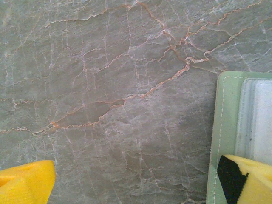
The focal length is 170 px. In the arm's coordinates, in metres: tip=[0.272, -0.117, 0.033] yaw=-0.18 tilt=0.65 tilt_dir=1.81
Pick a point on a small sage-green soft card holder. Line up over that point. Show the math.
Small sage-green soft card holder: pixel (225, 140)
Where the gripper would land: (147, 156)
Offset right in the image ≈ 0.051 m
Offset up in the image ≈ 0.012 m
Image right, in the arm's axes = (cos(yaw), sin(yaw)) = (cos(-0.18), sin(-0.18)) = (0.984, -0.179)
Image up, in the arm's axes = (-sin(yaw), cos(yaw)) = (0.179, 0.984)
Move = offset right × image right + offset up × image up = 0.051 × (0.984, -0.179) + 0.012 × (0.179, 0.984) = (0.052, 0.003) m
Goal = tip + move = (0.272, -0.117) + (0.052, 0.003) = (0.324, -0.114) m
Length of the move = √(0.052² + 0.003²) = 0.052 m
Lined up already (within 0.02 m)? 0.052 ≥ 0.02, so no
